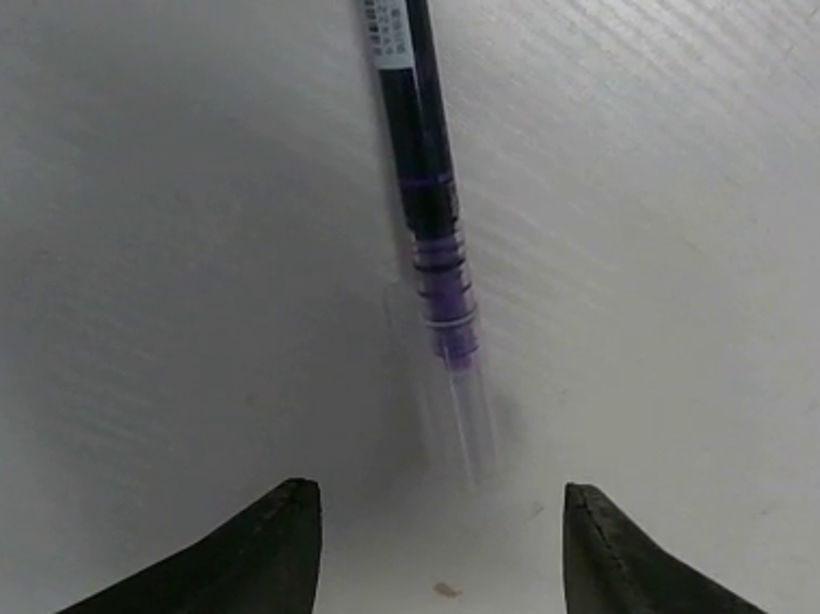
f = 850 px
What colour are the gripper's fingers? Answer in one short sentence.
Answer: The gripper's fingers are black.
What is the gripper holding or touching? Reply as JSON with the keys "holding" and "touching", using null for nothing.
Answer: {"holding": null, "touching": null}
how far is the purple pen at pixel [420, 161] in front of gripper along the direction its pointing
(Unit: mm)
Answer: Roughly 37 mm.
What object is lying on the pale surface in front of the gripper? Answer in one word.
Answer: Pen
